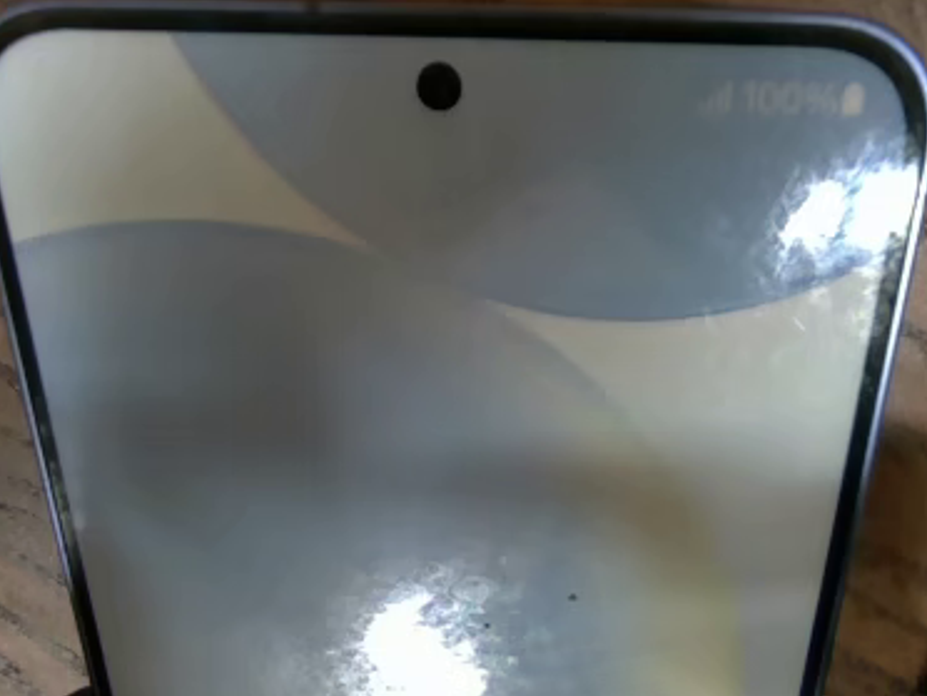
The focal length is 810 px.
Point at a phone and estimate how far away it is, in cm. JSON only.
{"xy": [452, 268], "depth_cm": 6.9}
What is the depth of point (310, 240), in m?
0.07
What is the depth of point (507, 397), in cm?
7.4
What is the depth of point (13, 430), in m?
0.08
